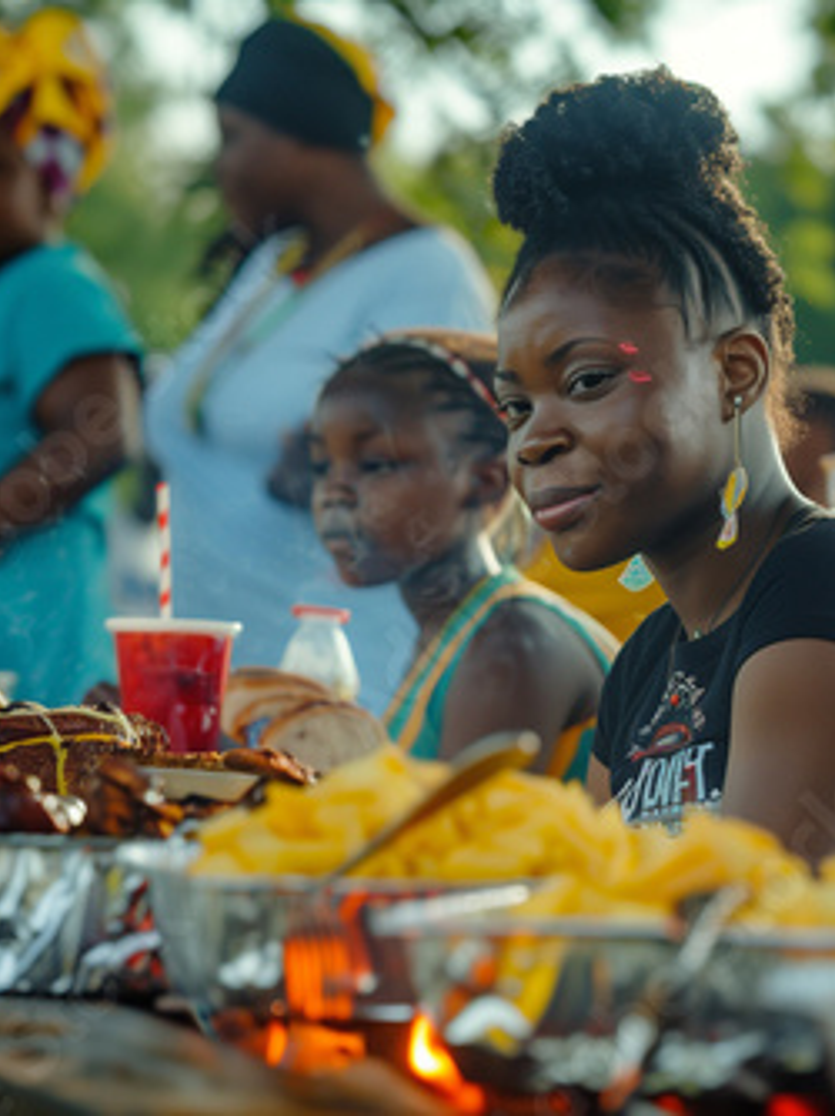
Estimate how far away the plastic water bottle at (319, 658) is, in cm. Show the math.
Endpoints: (339, 607), (339, 699)
Physical span ≈ 16.9 cm
Apparent span = 699 − 607 = 92 px
Focal length ≈ 2030 px
Distance = focal length × physical span / apparent span = 2030 × 16.9 / 92 = 372.9 cm
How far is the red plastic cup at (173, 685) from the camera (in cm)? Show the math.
Endpoints: (176, 618), (177, 753)
Physical span ≈ 22.2 cm
Apparent span = √((177 − 176)² + (753 − 618)²) = 135 px
Distance = focal length × physical span / apparent span = 2030 × 22.2 / 135 = 333.8 cm
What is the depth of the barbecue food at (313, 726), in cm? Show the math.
Endpoints: (227, 687), (387, 743)
Physical span ≈ 29.3 cm
Apparent span = √((387 − 227)² + (743 − 687)²) = 170 px
Distance = focal length × physical span / apparent span = 2030 × 29.3 / 170 = 349.9 cm
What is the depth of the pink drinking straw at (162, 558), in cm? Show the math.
Endpoints: (162, 480), (165, 619)
Physical span ≈ 24.7 cm
Apparent span = √((165 − 162)² + (619 − 480)²) = 139 px
Distance = focal length × physical span / apparent span = 2030 × 24.7 / 139 = 360.7 cm
